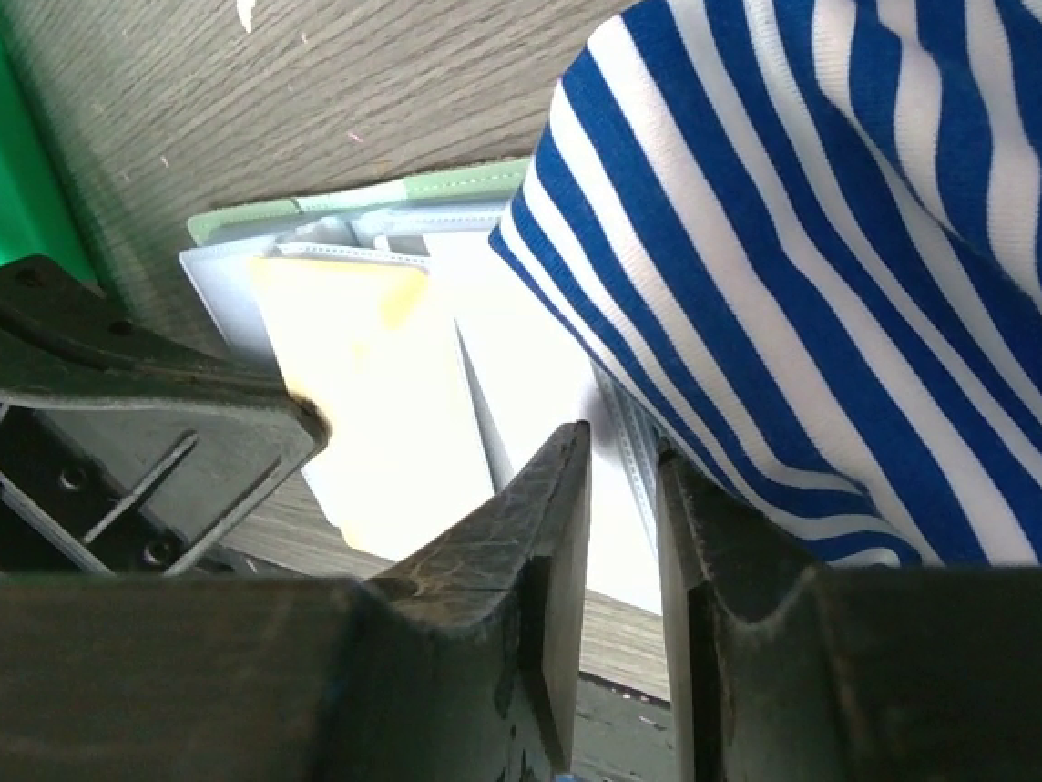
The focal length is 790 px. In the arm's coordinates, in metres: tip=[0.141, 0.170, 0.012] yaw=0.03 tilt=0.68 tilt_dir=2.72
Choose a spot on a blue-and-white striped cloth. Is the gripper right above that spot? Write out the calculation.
Blue-and-white striped cloth: pixel (1004, 217)
Where the gripper would land: (621, 449)
Gap right in the picture ≈ 0.057 m
Gap up in the picture ≈ 0.068 m
Picture right, in the arm's axes = (cos(yaw), sin(yaw)) = (cos(0.03), sin(0.03)) = (1.000, 0.030)
Picture up, in the arm's axes = (-sin(yaw), cos(yaw)) = (-0.030, 1.000)
Move = gap right × picture right + gap up × picture up = 0.057 × (1.000, 0.030) + 0.068 × (-0.030, 1.000) = (0.055, 0.070) m
Goal = tip + move = (0.141, 0.170) + (0.055, 0.070) = (0.196, 0.240) m
Distance to move = √(0.055² + 0.070²) = 0.089 m
Lined up (within 0.02 m)? 0.089 ≥ 0.02, so no
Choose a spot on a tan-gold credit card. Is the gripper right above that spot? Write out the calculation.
Tan-gold credit card: pixel (385, 381)
Where the gripper would land: (621, 449)
Gap right in the picture ≈ -0.064 m
Gap up in the picture ≈ -0.009 m, after correcting for the viewing angle (in raw pixels, the point is above the landing spot)
Picture right, in the arm's axes = (cos(yaw), sin(yaw)) = (cos(0.03), sin(0.03)) = (1.000, 0.030)
Picture up, in the arm's axes = (-sin(yaw), cos(yaw)) = (-0.030, 1.000)
Move = gap right × picture right + gap up × picture up = -0.064 × (1.000, 0.030) + (-0.009) × (-0.030, 1.000) = (-0.064, -0.011) m
Goal = tip + move = (0.141, 0.170) + (-0.064, -0.011) = (0.077, 0.159) m
Distance to move = √((-0.064)² + (-0.011)²) = 0.065 m
Lined up (within 0.02 m)? 0.065 ≥ 0.02, so no
